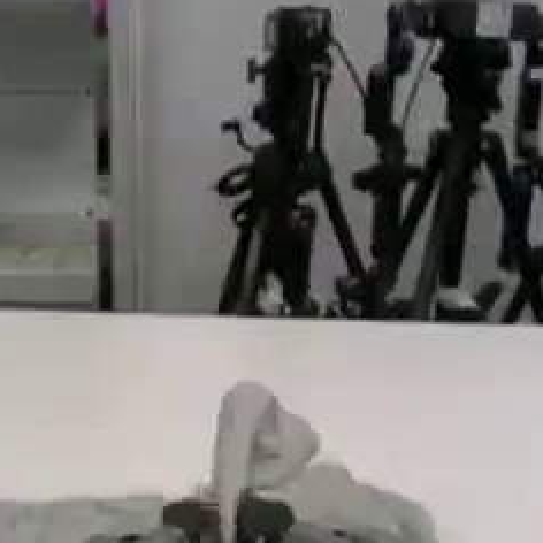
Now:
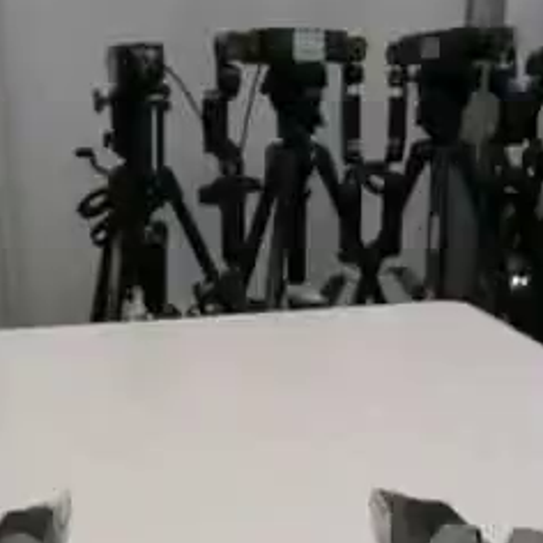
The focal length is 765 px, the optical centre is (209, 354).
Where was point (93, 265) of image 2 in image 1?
[230, 247]
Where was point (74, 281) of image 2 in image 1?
[208, 263]
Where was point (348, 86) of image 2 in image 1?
[531, 69]
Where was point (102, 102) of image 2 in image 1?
[256, 72]
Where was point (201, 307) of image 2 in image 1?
[342, 303]
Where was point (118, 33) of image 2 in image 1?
[277, 2]
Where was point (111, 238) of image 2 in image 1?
[253, 220]
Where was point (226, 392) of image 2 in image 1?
[396, 418]
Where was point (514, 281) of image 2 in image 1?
out of view
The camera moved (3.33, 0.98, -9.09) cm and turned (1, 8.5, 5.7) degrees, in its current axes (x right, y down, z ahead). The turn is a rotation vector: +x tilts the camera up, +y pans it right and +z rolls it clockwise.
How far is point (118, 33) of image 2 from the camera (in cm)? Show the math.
In image 1: (277, 2)
Lens distortion: small
Without the rotation = (277, 2) rotated by (-1, -8.5, -5.7) degrees = (129, 18)
Disparity in y = 18 - 33 = -15 px
Pixels from centre = 18 - 354 = -336 px
Depth = (focal length × move down - pixels from centre × move ahead) / disparity = (765 × 0.98 - (-336) × (-9.09)) / (-15) = (749.7 - 3054.24) / (-15) = -2304.54 / (-15) = 153.6 cm
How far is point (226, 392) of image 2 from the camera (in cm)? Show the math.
In image 1: (396, 418)
Lens distortion: small
Without the rotation = (396, 418) rotated by (-1, -8.5, -5.7) degrees = (285, 417)
Disparity in x = 285 - 226 = 59 px
Pixels from centre = 285 - 209 = 76 px
Depth = (focal length × move right - pixels from centre × move ahead) / disparity = (765 × 3.33 - 76 × (-9.09)) / 59 = (2547.45 - (-690.84)) / 59 = 3238.29 / 59 = 54.9 cm
